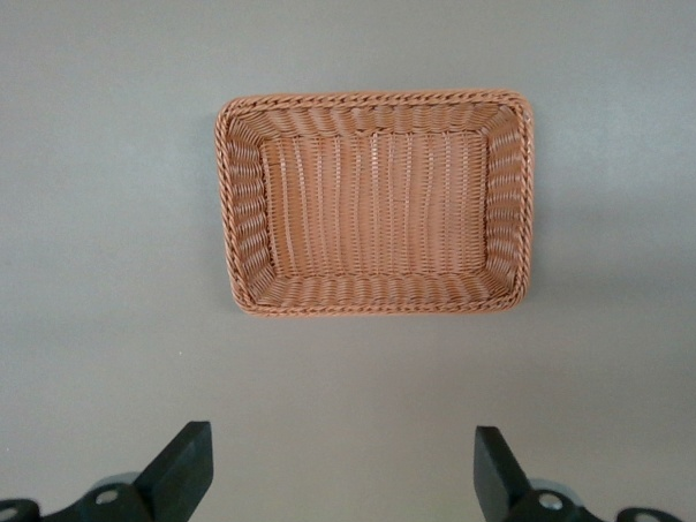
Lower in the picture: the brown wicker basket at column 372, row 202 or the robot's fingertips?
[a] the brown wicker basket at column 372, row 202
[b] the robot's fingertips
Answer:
b
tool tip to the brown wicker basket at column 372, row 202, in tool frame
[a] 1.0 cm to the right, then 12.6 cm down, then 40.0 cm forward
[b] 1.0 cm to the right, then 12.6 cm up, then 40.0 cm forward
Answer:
b
